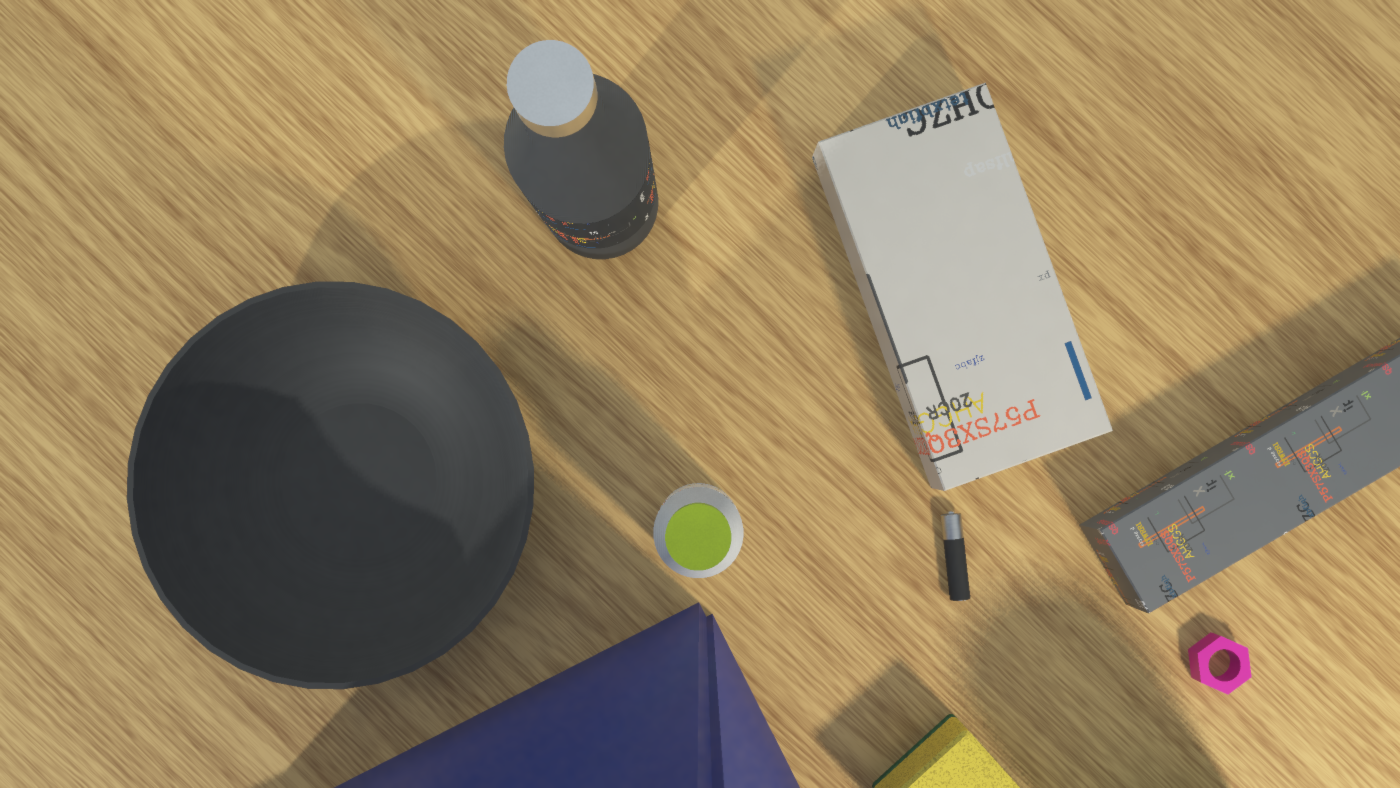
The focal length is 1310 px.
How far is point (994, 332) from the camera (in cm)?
64.2
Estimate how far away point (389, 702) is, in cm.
67.5
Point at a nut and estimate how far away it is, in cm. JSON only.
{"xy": [1234, 670], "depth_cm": 66.7}
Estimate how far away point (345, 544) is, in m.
0.673
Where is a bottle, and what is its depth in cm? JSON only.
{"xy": [698, 531], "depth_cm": 59.1}
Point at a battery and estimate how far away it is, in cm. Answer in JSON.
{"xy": [955, 556], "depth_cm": 66.7}
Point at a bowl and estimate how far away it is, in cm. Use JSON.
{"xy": [330, 485], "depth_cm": 67.4}
